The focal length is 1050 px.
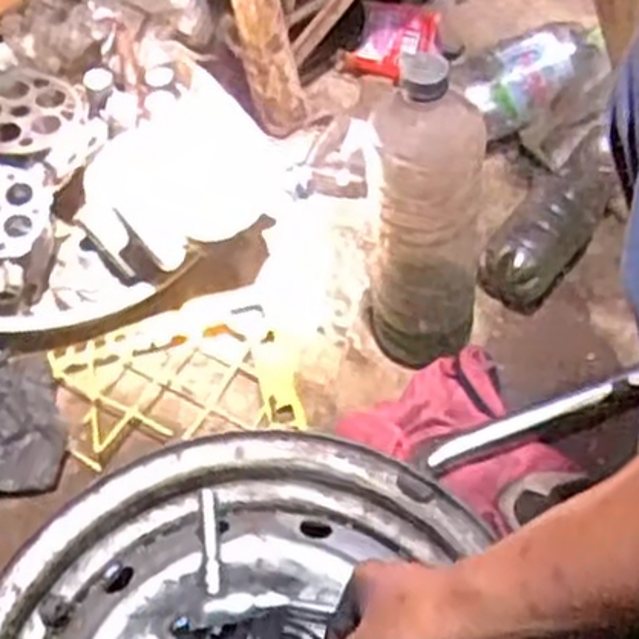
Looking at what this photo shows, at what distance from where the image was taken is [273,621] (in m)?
0.649

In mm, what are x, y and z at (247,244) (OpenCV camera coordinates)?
(-66, -71, 969)

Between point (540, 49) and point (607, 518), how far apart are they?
24.86 inches

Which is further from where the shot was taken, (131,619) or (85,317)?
(85,317)

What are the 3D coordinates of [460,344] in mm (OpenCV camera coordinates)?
(117, 18, 881)

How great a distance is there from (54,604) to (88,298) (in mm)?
310

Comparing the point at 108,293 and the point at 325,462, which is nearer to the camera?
the point at 325,462

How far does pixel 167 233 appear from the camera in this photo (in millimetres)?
954

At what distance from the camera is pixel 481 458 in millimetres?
834

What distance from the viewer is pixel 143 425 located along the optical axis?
0.880 meters

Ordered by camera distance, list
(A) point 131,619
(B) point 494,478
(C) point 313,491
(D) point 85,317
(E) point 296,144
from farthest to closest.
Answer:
(E) point 296,144 > (D) point 85,317 > (B) point 494,478 > (C) point 313,491 > (A) point 131,619

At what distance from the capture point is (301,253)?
3.187 feet

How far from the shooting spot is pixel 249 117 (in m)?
1.036

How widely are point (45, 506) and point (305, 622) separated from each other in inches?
11.76

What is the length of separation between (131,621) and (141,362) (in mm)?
300

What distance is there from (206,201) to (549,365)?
0.344 metres

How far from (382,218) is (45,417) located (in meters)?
0.333

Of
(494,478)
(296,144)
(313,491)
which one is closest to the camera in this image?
(313,491)

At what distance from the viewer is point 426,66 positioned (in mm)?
669

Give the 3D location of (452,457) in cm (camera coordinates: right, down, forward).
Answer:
(10.2, 10.3, 83.0)

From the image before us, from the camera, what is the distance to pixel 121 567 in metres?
0.705

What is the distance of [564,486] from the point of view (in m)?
0.826

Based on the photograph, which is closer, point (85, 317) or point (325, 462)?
point (325, 462)
